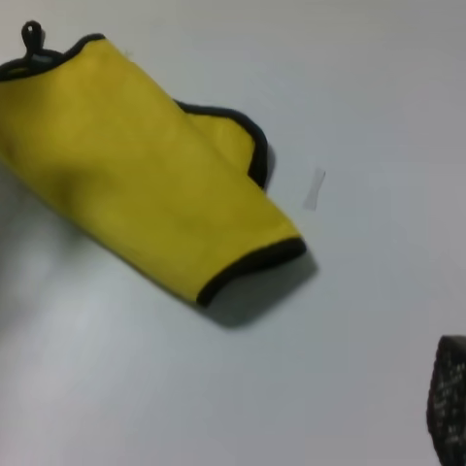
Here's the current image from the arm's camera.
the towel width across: 0.13 metres
